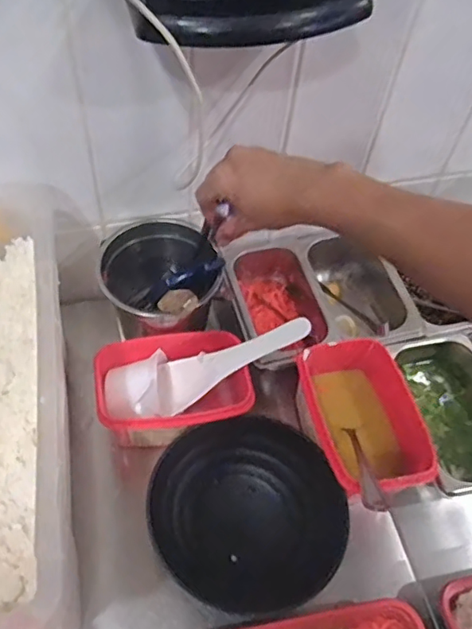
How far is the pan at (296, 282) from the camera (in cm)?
68.1
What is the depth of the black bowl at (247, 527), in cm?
56.4
